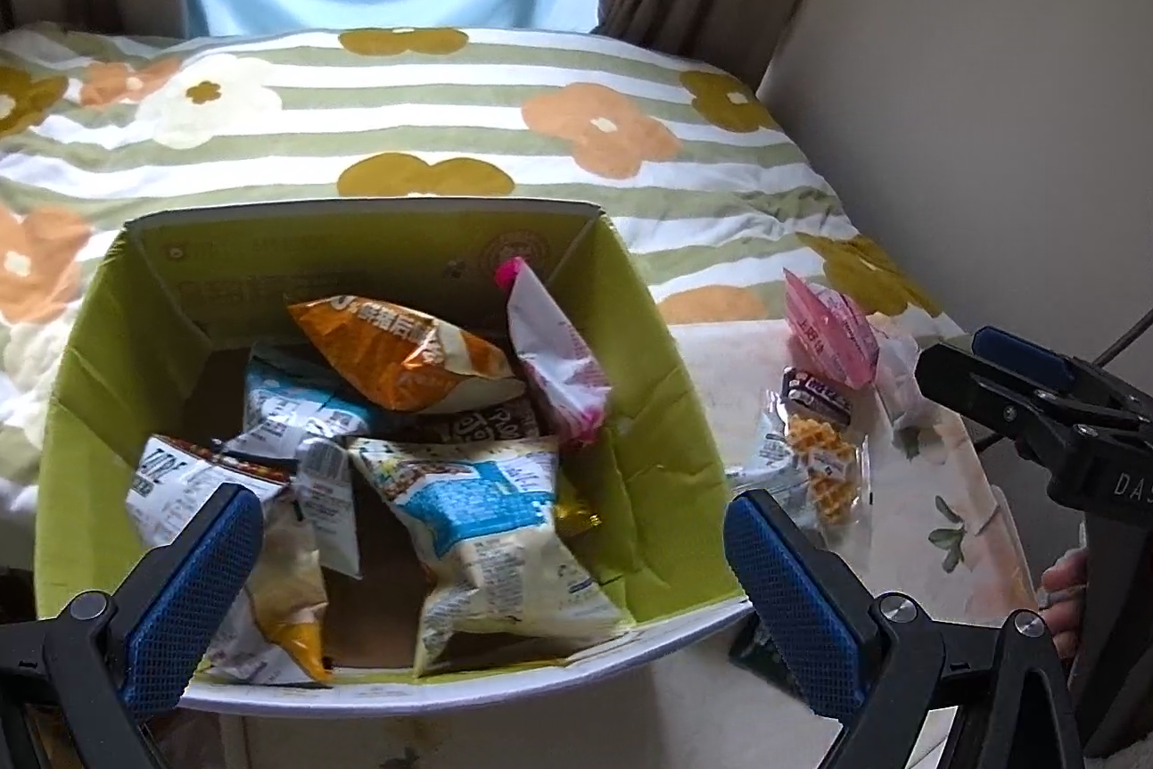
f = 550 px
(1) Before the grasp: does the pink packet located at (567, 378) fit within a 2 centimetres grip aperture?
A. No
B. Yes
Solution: A
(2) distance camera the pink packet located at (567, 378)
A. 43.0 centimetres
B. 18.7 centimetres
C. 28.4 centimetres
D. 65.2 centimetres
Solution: C
